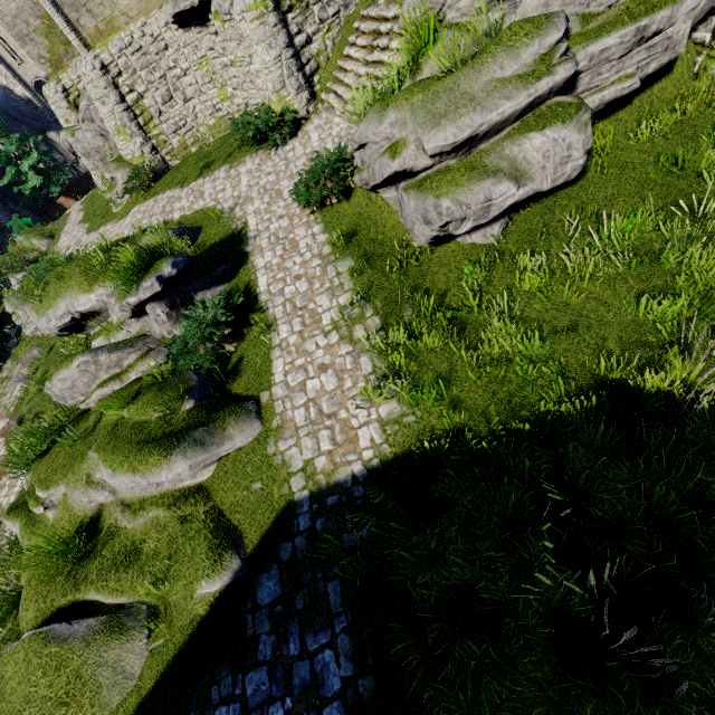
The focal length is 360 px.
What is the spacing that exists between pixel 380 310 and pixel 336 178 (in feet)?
13.4

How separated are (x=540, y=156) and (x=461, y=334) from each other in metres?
3.27

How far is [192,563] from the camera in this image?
5.48 metres

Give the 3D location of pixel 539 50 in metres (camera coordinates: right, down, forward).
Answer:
(2.94, -4.97, 5.79)

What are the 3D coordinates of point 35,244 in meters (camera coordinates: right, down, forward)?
(-20.23, -7.12, 22.44)

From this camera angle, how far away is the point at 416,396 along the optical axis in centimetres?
564

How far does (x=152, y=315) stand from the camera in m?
8.38

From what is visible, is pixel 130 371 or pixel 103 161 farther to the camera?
pixel 103 161

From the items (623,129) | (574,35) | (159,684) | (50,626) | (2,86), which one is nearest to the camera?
(159,684)

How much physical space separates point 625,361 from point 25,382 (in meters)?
21.1

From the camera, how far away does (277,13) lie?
11.4m

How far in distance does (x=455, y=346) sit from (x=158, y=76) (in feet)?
58.8

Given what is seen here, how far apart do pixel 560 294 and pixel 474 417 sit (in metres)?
2.63

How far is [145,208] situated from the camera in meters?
14.3

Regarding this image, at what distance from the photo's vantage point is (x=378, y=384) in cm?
591

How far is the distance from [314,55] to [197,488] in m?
14.3

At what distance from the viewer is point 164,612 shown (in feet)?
17.7

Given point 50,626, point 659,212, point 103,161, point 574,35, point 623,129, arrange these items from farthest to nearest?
point 103,161 > point 623,129 > point 574,35 > point 659,212 > point 50,626

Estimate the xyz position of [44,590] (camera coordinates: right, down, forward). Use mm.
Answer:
(-5259, 3909, 6000)

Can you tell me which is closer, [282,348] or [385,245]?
[282,348]

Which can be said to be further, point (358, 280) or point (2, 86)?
point (2, 86)

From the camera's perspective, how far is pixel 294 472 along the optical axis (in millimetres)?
5863

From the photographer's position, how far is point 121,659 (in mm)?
5086
